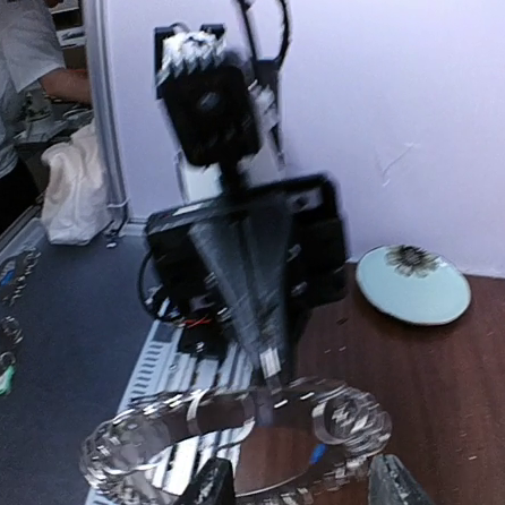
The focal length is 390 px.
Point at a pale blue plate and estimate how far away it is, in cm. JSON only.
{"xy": [410, 283], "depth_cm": 64.0}
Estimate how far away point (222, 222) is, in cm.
16.8
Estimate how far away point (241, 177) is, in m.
0.188
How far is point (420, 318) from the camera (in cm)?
56.8
